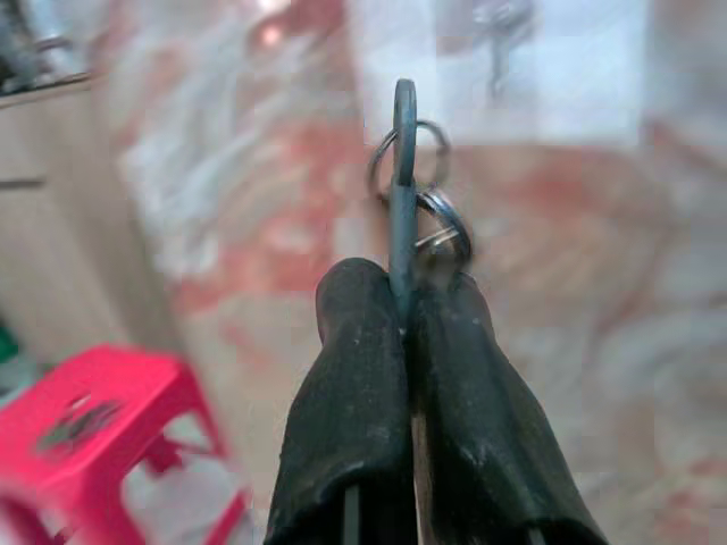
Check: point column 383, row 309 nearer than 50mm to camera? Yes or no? No.
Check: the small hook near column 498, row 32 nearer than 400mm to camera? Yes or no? Yes.
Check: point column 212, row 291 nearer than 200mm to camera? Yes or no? No.
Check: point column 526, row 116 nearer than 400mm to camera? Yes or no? Yes.
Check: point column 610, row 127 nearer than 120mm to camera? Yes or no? No.
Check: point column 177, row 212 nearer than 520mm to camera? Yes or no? Yes.
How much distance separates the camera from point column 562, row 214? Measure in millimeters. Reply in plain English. About 209mm.
